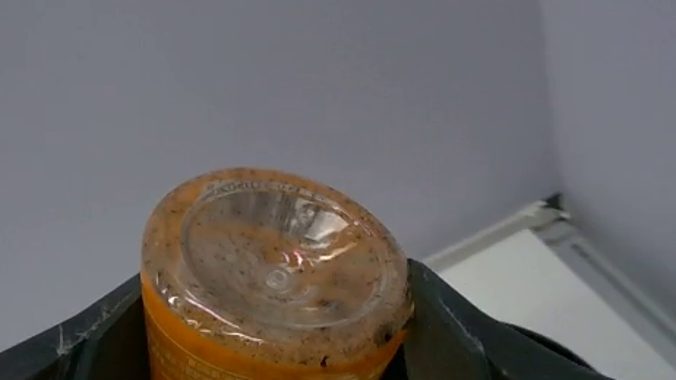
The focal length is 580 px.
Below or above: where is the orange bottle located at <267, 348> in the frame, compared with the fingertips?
below

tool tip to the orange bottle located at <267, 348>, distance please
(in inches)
approx 2.0 inches

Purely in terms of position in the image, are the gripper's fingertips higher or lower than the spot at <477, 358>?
higher

